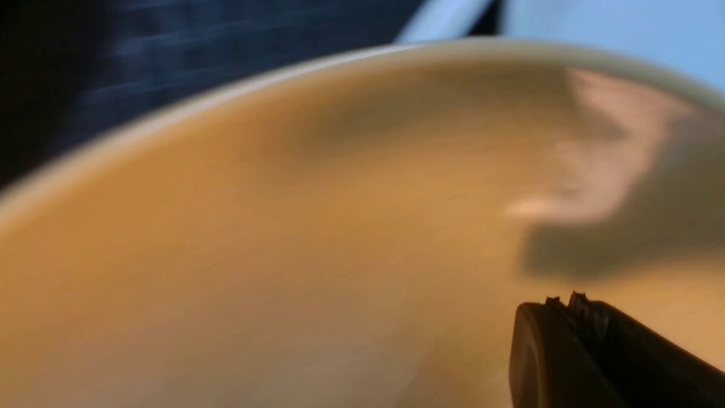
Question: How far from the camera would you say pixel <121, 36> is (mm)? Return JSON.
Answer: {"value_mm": 142}

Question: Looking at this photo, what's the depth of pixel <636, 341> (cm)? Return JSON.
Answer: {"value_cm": 9}

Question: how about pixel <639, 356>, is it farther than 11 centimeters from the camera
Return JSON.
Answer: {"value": false}

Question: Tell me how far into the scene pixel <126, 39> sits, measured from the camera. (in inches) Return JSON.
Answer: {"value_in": 6}

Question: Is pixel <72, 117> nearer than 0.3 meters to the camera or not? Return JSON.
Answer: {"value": true}

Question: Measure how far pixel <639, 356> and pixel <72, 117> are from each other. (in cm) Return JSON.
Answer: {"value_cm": 14}

